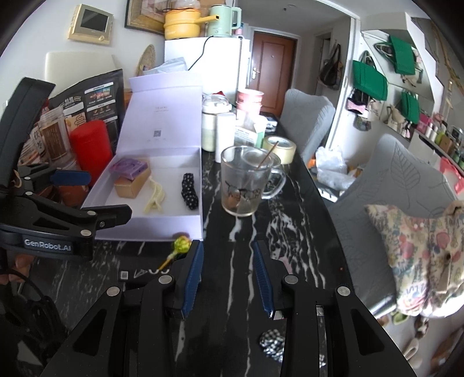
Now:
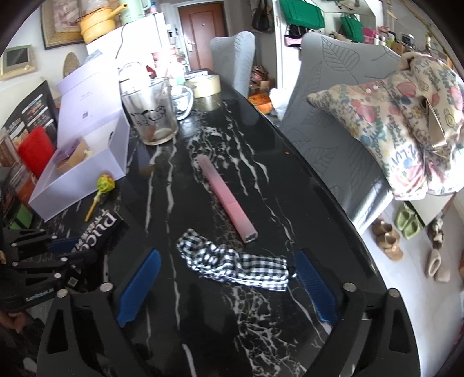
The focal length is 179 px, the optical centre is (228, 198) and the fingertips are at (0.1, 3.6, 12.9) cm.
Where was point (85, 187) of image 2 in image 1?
[155, 234]
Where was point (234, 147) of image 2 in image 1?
[305, 251]
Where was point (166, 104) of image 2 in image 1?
[262, 187]
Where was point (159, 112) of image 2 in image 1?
[254, 193]
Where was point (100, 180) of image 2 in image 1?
[180, 241]
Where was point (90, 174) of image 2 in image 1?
[167, 228]
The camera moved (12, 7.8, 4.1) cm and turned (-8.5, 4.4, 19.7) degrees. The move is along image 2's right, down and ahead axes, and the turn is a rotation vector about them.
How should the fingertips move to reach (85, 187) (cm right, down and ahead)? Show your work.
Same point in image 1: (155, 234)
Lens distortion: too large to triangulate
Depth ≈ 22.7 cm
Right of the camera ≈ -23.8 cm
Down from the camera ≈ -1.8 cm
Offset = (right, down, depth) − fingertips = (-23.8, -1.8, 22.7) − (0.1, 3.6, 12.9) = (-23.9, -5.4, 9.8) cm
If I closed now, would that point be between the fingertips? no
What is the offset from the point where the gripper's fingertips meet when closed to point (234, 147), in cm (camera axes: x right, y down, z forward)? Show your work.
Same point in image 1: (305, 251)
Lens distortion: too large to triangulate
Depth ≈ 26.0 cm
Right of the camera = (x − centre x) × depth / focal length = (234 − 228) × 26.0 / 179 = 0.9 cm
Down from the camera = (y − centre y) × depth / focal length = (147 − 198) × 26.0 / 179 = -7.4 cm
Offset = (right, down, depth) − fingertips = (0.9, -7.4, 26.0) − (0.1, 3.6, 12.9) = (0.8, -11.0, 13.1) cm
If I closed now, would that point be between the fingertips? no
